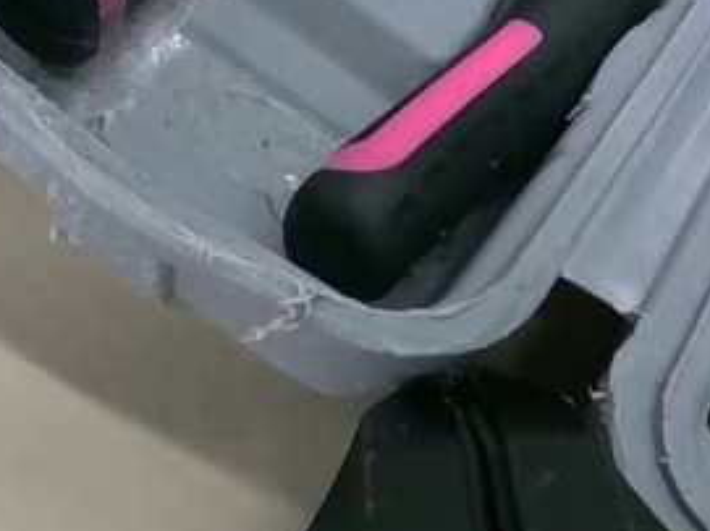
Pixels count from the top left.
What depth would a depth sensor at the camera report for the surface at (x=210, y=85)?
A: 4.2 inches
B: 1.9 inches
Answer:
A
What's the z-distance of the surface at (x=637, y=409) from the camera?
A: 0.8 inches
B: 3.3 inches
C: 1.7 inches
D: 6.6 inches
Answer:
B
Which of the surface at (x=184, y=210) and the surface at (x=582, y=24) is the camera farther from?
A: the surface at (x=184, y=210)
B: the surface at (x=582, y=24)
Answer:
B
I want to know how far the surface at (x=407, y=249) is from the camera.
A: 15.1 inches
B: 7.4 inches
C: 3.6 inches
D: 1.8 inches
Answer:
C
Where along the depth axis is the surface at (x=370, y=66), counting from the camera?
A: 2.0 inches
B: 4.3 inches
Answer:
B
